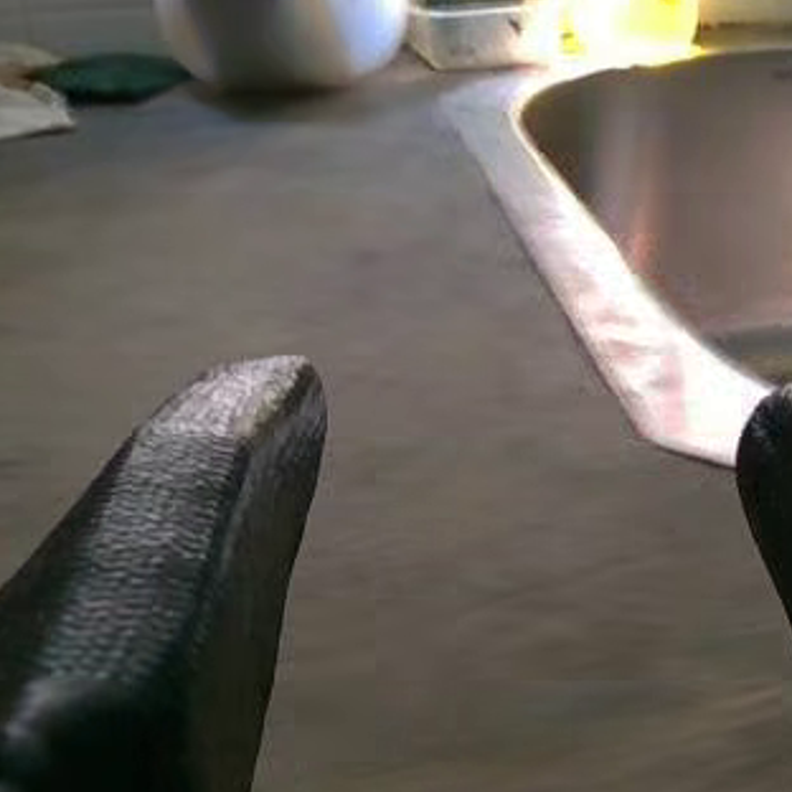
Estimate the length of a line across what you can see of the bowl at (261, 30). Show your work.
Physical span ≈ 12.7 cm
Edge pixels: (162, 35), (403, 25)
Span in pixels = √((403 − 162)² + (35 − 25)²) = 241 px
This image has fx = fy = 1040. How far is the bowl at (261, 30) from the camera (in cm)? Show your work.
Depth = focal length × physical span ÷ span in pixels = 1040 × 12.7 ÷ 241 = 54.8 cm
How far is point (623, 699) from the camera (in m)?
0.159
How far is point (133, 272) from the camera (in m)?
0.329
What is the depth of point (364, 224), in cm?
36.0
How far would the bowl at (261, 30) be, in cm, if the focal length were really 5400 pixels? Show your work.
Depth = focal length × physical span ÷ span in pixels = 5400 × 12.7 ÷ 241 = 284.6 cm
